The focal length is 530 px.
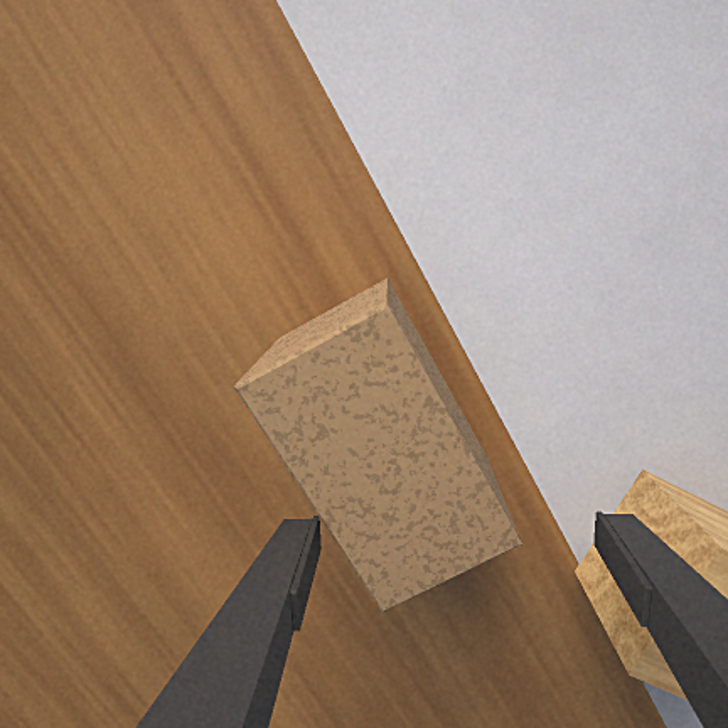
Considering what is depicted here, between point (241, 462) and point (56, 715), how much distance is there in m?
0.113

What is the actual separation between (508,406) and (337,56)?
0.105 metres

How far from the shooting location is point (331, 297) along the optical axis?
14.7cm

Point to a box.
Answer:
[380, 447]

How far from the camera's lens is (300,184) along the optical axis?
139mm

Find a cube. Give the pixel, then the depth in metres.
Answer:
(723, 563), 0.119 metres

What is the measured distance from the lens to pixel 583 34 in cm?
12.7

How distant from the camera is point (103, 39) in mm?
133

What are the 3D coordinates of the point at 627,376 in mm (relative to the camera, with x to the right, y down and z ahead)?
(77, 4, 149)

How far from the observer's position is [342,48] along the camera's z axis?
0.131m

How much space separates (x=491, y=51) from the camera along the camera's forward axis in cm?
12.9

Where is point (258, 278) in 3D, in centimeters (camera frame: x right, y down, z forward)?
(-2.8, -2.3, 14.6)

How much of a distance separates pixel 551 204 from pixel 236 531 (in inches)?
5.24

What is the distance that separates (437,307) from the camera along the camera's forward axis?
5.75 inches

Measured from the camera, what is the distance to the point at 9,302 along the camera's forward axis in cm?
15.2
